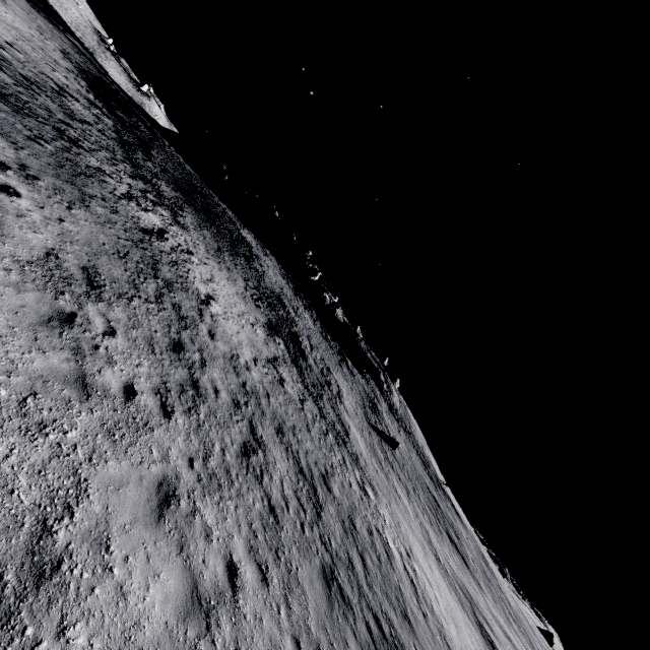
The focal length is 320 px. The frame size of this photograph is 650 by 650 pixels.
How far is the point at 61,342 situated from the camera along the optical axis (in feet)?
20.3

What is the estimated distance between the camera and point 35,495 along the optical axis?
3986 millimetres

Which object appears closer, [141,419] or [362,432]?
[141,419]

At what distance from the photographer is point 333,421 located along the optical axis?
2517cm

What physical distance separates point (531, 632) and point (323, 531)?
70.3 meters

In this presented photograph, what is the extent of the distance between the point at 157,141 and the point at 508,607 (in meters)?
78.1

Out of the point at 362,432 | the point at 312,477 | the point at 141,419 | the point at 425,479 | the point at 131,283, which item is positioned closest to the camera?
the point at 141,419

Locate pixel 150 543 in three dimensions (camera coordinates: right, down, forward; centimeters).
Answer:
(-265, 333, 495)

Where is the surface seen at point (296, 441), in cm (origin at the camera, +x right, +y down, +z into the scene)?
(-132, 532, 1486)

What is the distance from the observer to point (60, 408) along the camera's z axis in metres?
5.16

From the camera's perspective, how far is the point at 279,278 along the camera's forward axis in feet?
157

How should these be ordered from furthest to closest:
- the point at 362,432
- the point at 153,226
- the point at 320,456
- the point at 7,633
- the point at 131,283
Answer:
1. the point at 362,432
2. the point at 153,226
3. the point at 320,456
4. the point at 131,283
5. the point at 7,633

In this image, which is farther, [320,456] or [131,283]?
[320,456]

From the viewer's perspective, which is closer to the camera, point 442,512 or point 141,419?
point 141,419

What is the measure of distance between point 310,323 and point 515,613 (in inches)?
2078

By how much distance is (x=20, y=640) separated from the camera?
3043 mm

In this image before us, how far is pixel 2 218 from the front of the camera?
7164 millimetres

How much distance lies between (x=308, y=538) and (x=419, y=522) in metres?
24.7

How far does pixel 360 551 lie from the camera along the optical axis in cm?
1261

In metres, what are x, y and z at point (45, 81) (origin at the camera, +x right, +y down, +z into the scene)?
(-16.51, -14.35, 19.17)

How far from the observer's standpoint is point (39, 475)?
13.7 feet

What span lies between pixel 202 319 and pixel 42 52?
25.7 metres

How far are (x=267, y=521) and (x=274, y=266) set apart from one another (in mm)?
46122
